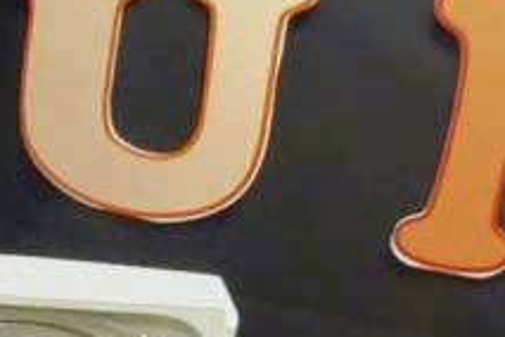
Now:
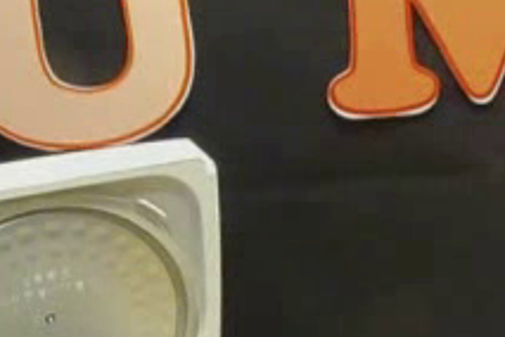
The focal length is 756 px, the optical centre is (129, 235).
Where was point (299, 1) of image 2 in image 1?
[394, 122]
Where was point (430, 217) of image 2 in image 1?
out of view
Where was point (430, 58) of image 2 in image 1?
out of view
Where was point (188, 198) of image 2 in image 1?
out of view
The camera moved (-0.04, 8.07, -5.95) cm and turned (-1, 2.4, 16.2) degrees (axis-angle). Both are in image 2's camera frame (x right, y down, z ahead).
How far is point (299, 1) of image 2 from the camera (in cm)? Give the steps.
Match in image 1: (394, 122)
Lens distortion: too large to triangulate
Depth by eye ≈ 74.7 cm
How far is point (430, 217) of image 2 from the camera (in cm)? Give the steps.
Match in image 1: out of view, so can't triangulate
Depth by eye ≈ 75.9 cm
